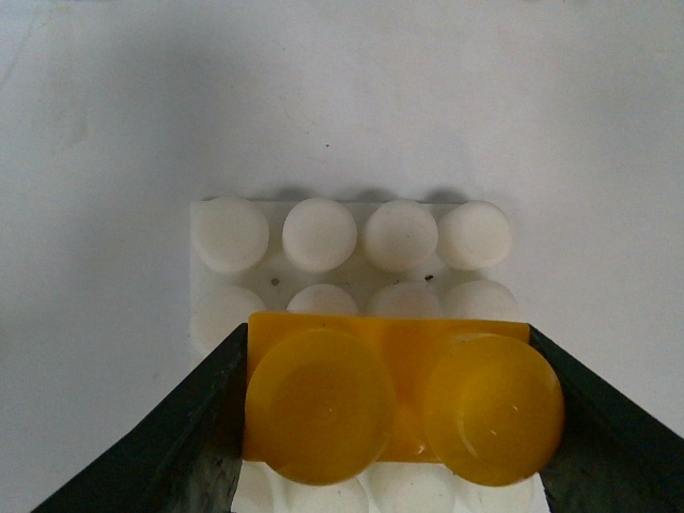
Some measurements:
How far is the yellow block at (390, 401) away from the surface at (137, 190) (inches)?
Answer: 5.3
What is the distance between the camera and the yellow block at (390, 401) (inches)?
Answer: 3.0
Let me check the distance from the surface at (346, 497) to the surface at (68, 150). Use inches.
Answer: 6.4
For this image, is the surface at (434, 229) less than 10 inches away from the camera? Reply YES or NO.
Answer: YES
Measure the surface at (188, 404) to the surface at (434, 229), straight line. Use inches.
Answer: 4.6
